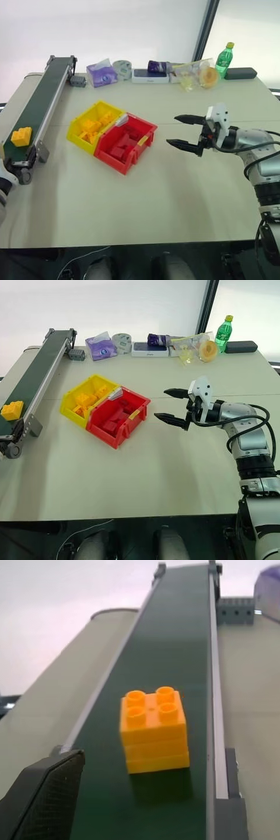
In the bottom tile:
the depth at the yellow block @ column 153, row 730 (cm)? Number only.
14.5
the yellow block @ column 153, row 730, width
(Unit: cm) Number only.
3.2
